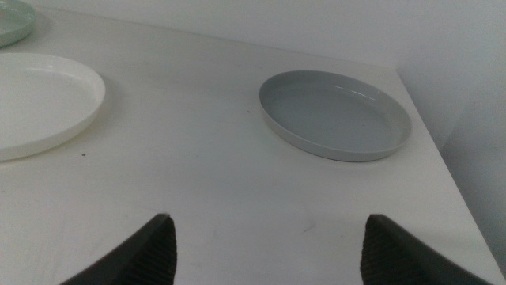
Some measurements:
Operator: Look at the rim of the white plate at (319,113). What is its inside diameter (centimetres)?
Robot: Roughly 18cm
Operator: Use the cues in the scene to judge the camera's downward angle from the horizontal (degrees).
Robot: Roughly 35°
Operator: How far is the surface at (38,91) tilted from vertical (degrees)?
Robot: Roughly 90°
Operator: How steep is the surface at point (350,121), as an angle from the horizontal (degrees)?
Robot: Roughly 0°
